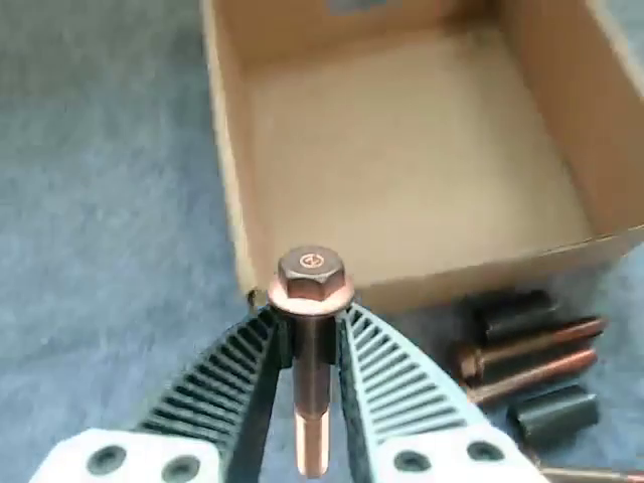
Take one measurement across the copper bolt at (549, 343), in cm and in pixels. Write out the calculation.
Actual span ≈ 7.1 cm
Edge pixels: (457, 364), (600, 333)
Span in pixels = √((600 − 457)² + (364 − 333)²) = 146 px
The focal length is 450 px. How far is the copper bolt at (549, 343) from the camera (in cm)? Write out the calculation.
Depth = focal length × actual span ÷ span in pixels = 450 × 7.1 ÷ 146 = 21.9 cm
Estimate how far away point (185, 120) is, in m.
0.30
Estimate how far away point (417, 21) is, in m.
0.31
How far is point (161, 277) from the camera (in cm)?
25.5
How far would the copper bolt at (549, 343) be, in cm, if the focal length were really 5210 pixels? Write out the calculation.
Depth = focal length × actual span ÷ span in pixels = 5210 × 7.1 ÷ 146 = 253.4 cm
